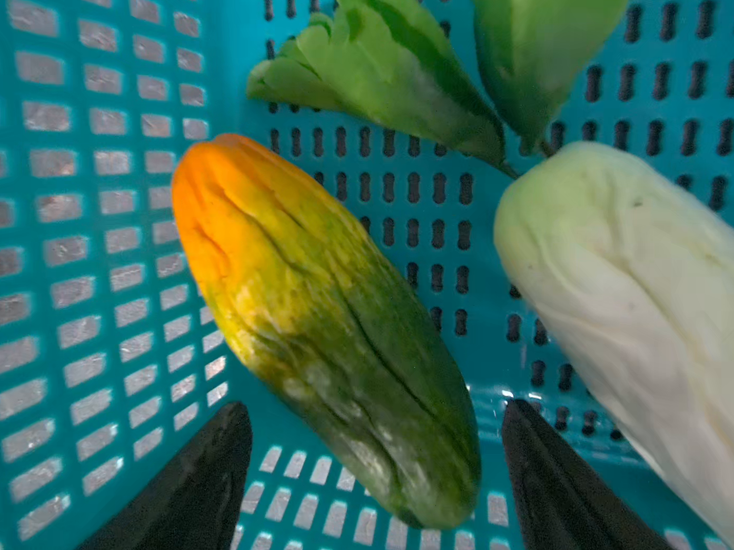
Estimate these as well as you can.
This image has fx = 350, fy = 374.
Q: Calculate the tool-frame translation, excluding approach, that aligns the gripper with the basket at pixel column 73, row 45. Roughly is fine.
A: left: 8 centimeters / up: 9 centimeters
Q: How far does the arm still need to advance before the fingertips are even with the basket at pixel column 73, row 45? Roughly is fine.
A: about 4 centimeters
